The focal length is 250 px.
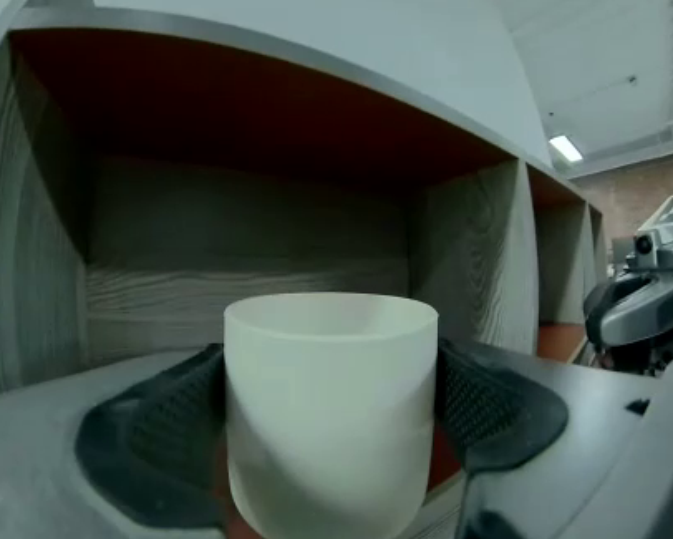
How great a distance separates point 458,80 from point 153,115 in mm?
529

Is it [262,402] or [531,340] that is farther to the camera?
[531,340]

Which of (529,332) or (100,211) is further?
(529,332)

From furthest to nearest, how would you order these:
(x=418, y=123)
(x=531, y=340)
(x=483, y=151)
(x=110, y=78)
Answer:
(x=531, y=340) → (x=483, y=151) → (x=418, y=123) → (x=110, y=78)

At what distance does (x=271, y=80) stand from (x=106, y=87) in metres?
0.08

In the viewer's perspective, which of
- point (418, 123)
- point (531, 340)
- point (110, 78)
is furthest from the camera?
point (531, 340)

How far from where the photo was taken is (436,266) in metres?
0.25

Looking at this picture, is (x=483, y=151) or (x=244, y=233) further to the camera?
(x=244, y=233)

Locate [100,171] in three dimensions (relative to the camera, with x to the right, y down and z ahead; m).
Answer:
(-0.177, -0.065, 0.133)

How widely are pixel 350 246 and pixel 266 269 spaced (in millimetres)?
87

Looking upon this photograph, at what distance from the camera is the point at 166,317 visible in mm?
174

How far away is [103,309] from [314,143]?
19.5cm

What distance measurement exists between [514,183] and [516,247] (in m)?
0.05

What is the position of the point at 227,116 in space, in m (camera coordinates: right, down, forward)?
(-0.056, -0.077, 0.105)

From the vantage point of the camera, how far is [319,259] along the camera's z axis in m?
0.23

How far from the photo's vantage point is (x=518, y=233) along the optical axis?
7.02 inches

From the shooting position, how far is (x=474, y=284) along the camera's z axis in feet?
0.72

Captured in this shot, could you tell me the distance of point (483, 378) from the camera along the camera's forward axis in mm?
73

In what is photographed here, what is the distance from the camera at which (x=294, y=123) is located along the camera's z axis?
11.7 centimetres

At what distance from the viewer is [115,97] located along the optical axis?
73mm

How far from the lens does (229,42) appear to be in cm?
6.0

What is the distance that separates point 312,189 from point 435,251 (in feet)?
0.46

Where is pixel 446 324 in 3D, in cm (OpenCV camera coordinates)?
(11.2, 5.8, 25.0)
